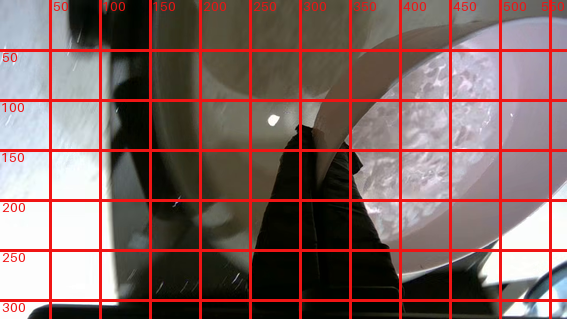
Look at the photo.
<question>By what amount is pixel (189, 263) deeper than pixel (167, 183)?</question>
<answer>around 6.8 cm</answer>
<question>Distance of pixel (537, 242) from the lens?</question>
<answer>around 68.8 cm</answer>
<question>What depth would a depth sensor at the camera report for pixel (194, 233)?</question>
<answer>around 34.0 cm</answer>
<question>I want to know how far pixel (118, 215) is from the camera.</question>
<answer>around 28.8 cm</answer>
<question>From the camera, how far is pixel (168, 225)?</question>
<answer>around 31.9 cm</answer>
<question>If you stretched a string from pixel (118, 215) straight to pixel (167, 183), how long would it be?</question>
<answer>around 5.8 cm</answer>
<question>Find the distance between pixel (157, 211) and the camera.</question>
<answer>around 30.6 cm</answer>
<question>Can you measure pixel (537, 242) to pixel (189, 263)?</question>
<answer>around 80.4 cm</answer>
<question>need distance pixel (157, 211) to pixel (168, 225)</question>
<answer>around 2.3 cm</answer>
